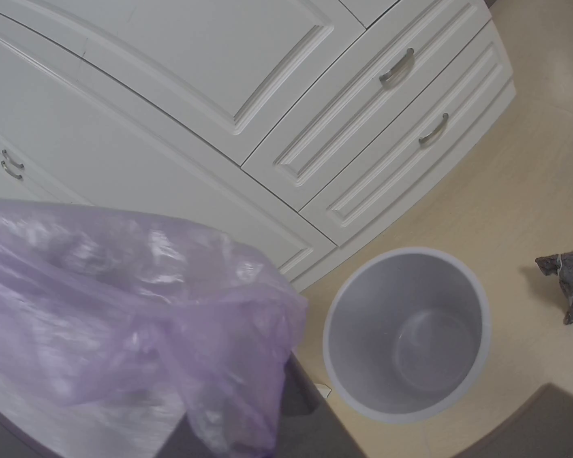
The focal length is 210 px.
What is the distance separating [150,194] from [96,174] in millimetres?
158

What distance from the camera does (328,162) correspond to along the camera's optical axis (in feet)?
1.533

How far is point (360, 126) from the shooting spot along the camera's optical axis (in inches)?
16.78

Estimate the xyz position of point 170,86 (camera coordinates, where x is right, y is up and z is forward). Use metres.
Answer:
(-0.217, 0.281, 0.320)

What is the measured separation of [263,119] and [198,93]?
141 millimetres

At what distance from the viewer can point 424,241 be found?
0.509 meters

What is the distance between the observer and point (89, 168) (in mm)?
368

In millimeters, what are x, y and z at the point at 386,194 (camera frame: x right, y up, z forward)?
(267, 90, 536)

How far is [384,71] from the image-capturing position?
358mm

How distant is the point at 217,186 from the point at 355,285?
1.166 feet

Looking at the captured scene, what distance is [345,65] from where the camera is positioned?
0.348 meters

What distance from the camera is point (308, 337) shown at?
60.8 cm

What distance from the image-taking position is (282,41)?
0.310 m

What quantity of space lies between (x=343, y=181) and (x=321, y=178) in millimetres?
58

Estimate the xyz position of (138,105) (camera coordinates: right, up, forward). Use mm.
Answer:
(-294, 258, 323)

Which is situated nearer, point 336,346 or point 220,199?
point 336,346

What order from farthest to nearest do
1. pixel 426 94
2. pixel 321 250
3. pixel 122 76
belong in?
pixel 321 250 > pixel 426 94 > pixel 122 76

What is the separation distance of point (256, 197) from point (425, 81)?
1.589 ft

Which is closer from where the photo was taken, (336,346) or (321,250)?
(336,346)

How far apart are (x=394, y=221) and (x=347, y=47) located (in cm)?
47.7

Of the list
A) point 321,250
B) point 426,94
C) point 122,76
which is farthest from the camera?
point 321,250

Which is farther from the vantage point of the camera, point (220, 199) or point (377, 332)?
point (220, 199)

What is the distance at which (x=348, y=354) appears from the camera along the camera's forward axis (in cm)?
31.1
